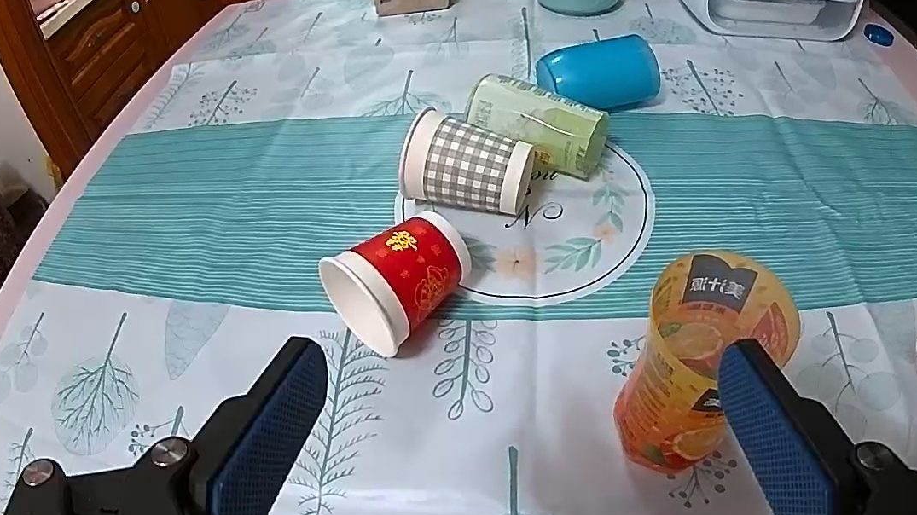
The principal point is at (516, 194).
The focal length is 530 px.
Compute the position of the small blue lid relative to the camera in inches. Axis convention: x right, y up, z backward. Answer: (21.5, 9.9, -24.6)
